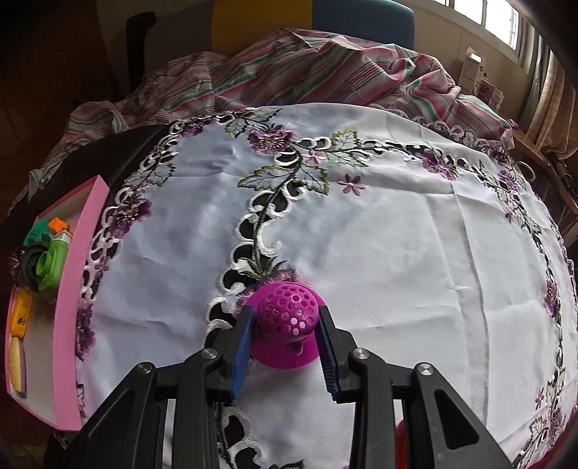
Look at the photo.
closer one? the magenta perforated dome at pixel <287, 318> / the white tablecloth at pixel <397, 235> The magenta perforated dome.
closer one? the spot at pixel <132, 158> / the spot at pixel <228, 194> The spot at pixel <228, 194>.
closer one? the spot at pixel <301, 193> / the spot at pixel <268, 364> The spot at pixel <268, 364>.
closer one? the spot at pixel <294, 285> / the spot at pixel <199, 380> The spot at pixel <199, 380>.
